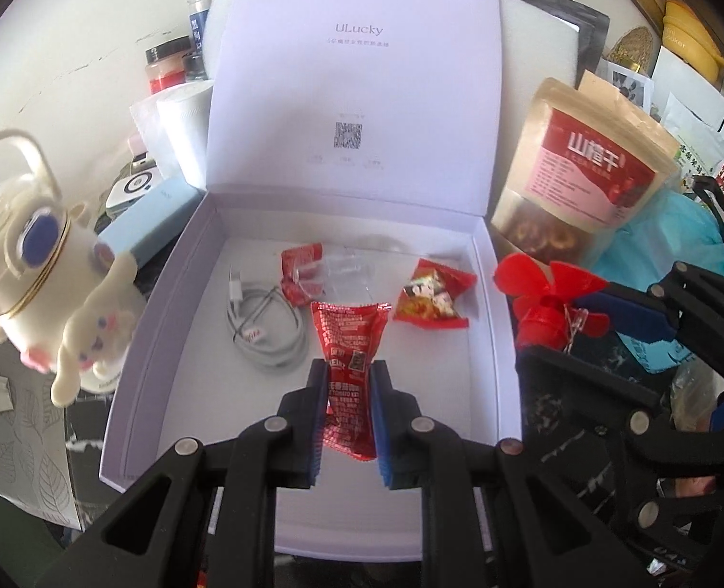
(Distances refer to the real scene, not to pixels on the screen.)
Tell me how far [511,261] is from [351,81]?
16.6cm

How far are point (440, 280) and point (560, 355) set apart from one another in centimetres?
12.8

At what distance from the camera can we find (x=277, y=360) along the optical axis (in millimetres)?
187

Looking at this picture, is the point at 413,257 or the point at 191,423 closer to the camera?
the point at 191,423

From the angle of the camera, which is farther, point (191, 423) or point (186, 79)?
point (186, 79)

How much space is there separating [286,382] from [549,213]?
216 millimetres

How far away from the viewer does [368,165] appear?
196 millimetres

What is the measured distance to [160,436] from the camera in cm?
15.1

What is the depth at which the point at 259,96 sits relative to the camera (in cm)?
17.2

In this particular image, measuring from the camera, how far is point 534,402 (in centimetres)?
19.2

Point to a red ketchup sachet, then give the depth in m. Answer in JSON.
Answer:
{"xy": [348, 363], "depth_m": 0.122}

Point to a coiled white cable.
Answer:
(262, 325)

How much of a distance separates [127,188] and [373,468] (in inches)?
15.36

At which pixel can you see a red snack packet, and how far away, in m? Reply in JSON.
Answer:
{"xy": [432, 294], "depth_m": 0.199}

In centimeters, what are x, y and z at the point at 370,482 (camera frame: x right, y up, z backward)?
(0.6, -11.7, -15.6)

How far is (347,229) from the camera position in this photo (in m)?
0.23

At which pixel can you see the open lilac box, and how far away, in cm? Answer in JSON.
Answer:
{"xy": [500, 325], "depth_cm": 17.0}

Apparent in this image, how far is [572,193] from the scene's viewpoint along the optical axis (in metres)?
0.15

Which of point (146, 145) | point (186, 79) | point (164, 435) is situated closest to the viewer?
point (164, 435)

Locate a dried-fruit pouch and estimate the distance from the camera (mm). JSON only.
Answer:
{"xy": [581, 176], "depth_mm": 142}

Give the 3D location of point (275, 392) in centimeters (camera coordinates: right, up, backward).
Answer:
(-5.7, -6.6, -18.2)

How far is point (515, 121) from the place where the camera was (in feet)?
0.62
